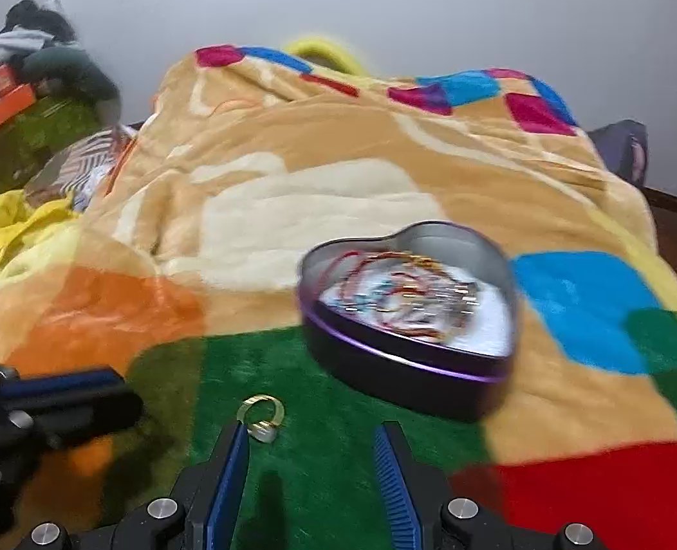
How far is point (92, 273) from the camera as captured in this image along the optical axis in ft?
0.676

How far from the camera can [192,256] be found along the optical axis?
24.8 centimetres

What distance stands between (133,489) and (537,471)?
6.02 inches

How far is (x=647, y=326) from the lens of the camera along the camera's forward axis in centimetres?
17.7

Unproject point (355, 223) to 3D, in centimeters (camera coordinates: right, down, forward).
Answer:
(1.2, -3.5, 26.7)

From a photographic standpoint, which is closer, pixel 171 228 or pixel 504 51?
pixel 171 228

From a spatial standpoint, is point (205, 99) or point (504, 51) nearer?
point (205, 99)

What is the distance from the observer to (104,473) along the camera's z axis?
12.0 centimetres

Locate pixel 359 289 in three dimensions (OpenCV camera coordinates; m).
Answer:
(0.009, 0.007, 0.178)

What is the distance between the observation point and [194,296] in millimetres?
210

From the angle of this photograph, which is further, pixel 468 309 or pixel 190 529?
pixel 468 309

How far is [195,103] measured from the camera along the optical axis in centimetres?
58.7

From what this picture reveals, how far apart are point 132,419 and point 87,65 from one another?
177.8 cm

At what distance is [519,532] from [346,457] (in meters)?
0.079

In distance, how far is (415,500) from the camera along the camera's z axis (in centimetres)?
7.6

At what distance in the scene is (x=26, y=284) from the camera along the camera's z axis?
7.33 inches

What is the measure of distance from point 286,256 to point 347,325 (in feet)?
0.346

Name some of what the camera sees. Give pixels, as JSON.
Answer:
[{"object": "gold ring", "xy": [262, 415]}]
